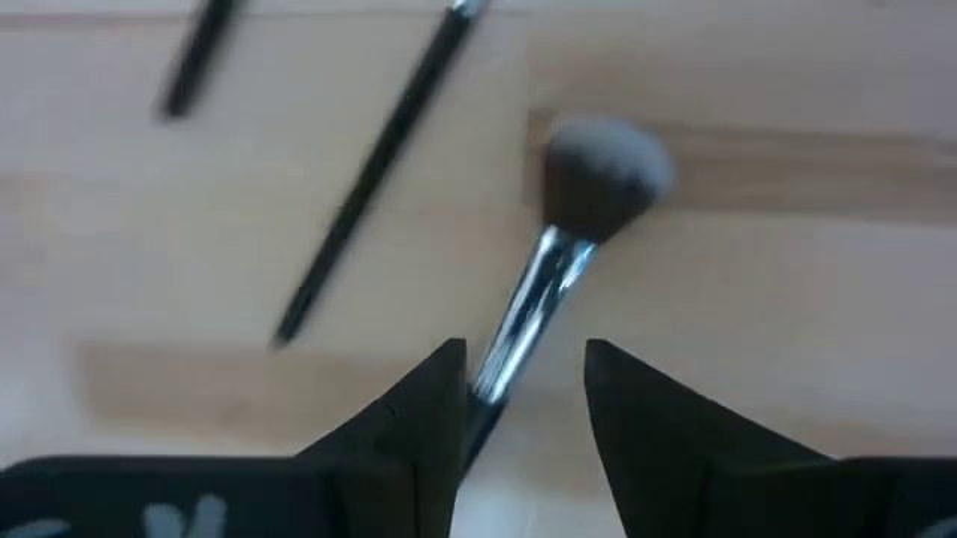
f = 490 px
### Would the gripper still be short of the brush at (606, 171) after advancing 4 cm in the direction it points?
No

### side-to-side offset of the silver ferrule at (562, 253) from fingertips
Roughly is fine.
1 cm right

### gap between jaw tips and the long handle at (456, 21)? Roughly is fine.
8 cm

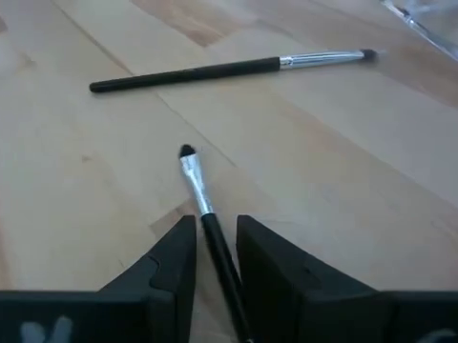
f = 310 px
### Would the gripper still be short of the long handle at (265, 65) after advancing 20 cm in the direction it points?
No

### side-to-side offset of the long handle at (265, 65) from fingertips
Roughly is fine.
3 cm right

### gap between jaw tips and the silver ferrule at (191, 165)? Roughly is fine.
3 cm

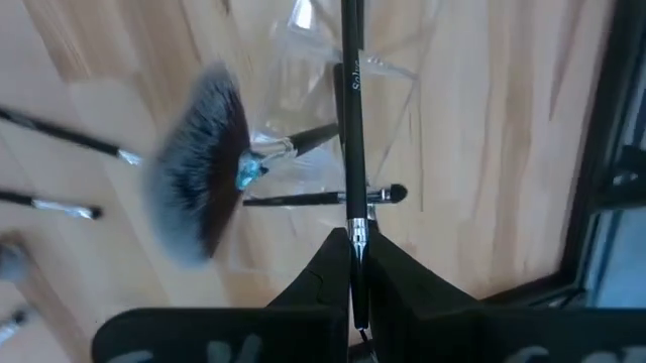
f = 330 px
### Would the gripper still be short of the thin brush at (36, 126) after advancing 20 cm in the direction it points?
No

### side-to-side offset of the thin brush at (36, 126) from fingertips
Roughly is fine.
18 cm left

